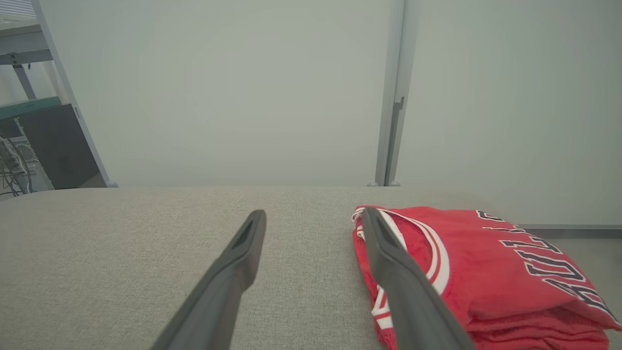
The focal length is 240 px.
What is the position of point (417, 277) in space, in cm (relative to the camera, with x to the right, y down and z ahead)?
(3.2, 3.1, 7.0)

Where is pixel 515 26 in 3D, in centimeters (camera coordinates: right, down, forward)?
(50.0, -35.9, 55.3)

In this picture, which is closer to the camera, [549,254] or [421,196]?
[549,254]

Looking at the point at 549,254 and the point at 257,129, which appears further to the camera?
the point at 257,129

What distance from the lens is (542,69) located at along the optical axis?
58.6 centimetres

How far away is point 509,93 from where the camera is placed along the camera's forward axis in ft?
2.020

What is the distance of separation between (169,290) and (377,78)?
2.062ft

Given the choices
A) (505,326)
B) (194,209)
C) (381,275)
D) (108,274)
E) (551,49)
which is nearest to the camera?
(381,275)

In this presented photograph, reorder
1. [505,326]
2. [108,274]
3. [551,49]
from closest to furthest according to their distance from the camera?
[505,326], [108,274], [551,49]

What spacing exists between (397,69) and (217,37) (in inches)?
18.46

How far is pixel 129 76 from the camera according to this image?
2.123 feet

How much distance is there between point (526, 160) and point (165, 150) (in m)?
1.101

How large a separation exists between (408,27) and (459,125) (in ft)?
0.973

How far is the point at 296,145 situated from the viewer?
72.0 cm

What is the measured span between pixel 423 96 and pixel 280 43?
1.325 ft

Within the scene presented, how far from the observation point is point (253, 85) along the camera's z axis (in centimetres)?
65.6

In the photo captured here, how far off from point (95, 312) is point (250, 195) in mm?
256

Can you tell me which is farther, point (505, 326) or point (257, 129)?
point (257, 129)

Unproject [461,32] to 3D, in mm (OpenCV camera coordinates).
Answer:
(375, -347, 571)

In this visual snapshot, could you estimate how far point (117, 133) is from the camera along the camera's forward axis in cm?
72.6

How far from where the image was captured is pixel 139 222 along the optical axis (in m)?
0.373

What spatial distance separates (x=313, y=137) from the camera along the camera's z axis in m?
0.708

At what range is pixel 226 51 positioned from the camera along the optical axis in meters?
0.620
